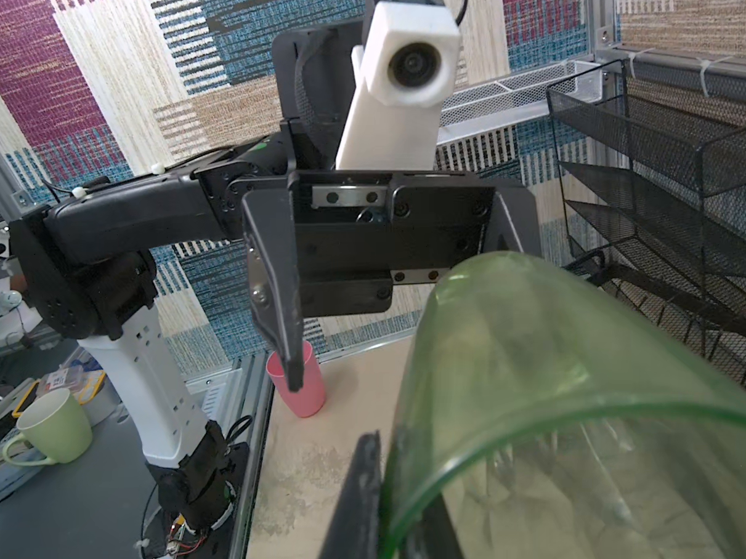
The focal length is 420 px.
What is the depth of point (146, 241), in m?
0.347
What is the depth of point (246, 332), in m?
0.866
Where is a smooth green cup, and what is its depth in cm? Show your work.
Position in the image: (52, 425)
Edge pixels: (28, 407), (59, 462)
Size in the image = √((59 - 28)² + (462 - 407)²) = 63 px
Real size ≈ 10.5 cm
Depth = focal length × real size / size in the image = 420 × 10.5 / 63 = 70.0 cm
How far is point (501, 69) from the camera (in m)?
0.724
